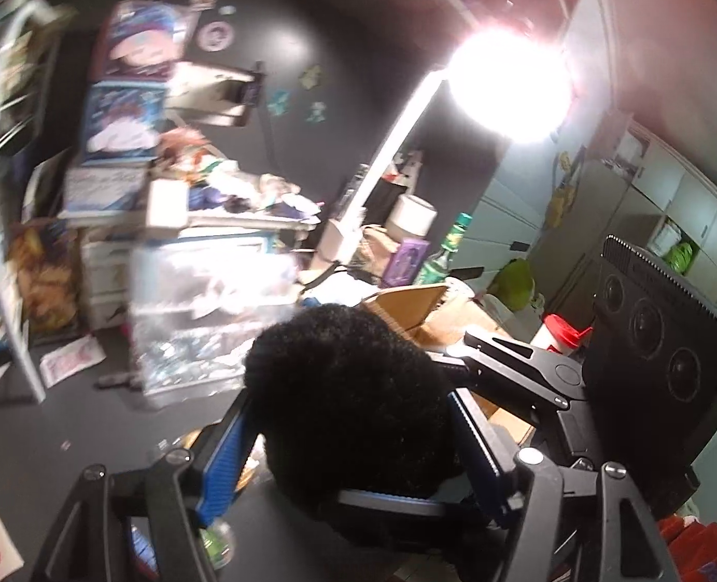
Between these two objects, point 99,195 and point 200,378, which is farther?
point 200,378

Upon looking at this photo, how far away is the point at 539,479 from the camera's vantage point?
0.061 meters

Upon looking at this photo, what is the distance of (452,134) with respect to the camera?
64.7 centimetres

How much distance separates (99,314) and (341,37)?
1.902ft

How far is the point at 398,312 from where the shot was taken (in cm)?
34.5

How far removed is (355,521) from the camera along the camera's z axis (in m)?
0.081

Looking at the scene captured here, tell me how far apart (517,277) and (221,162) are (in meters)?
1.523

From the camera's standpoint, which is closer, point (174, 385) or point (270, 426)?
point (270, 426)

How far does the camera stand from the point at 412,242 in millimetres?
657

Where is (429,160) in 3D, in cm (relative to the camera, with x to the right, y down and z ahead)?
(16.9, -31.1, 70.0)

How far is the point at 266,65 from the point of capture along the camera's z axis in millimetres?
402

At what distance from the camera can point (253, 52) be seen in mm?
374

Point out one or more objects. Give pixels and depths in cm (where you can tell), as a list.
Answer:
- bright lamp [506,83]: 33.7 cm
- clear plastic bag [200,322]
- open cardboard box [428,311]: 40.1 cm
- black fuzzy plush [350,405]: 10.3 cm

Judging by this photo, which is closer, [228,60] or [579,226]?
[228,60]

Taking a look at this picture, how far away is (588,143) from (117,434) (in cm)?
290.6

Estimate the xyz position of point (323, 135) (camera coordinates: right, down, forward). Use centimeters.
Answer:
(-6.7, -30.3, 56.2)

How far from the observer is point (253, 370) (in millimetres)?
110

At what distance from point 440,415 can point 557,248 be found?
110.42 inches
